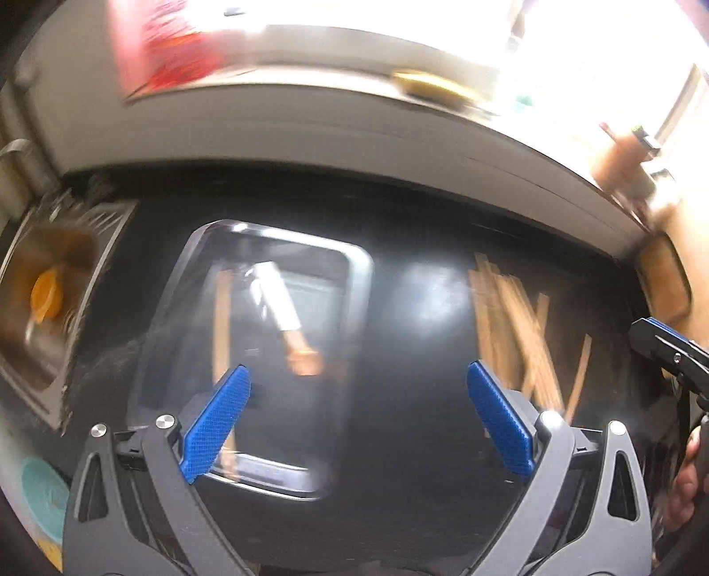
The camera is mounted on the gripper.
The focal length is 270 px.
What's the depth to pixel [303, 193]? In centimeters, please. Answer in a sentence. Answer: The distance between the lens and pixel [303, 193] is 40.2 cm.
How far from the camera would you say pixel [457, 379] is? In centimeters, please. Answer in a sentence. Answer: The distance from the camera to pixel [457, 379] is 30.1 cm.
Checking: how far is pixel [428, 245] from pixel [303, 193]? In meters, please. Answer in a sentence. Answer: The actual distance between pixel [428, 245] and pixel [303, 193] is close to 0.207 m.
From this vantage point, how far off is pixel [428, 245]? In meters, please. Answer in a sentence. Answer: In this image, the depth of pixel [428, 245] is roughly 0.393 m.
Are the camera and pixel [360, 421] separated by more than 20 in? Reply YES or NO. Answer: NO
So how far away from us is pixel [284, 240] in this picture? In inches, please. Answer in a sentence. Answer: The depth of pixel [284, 240] is 12.0 in.
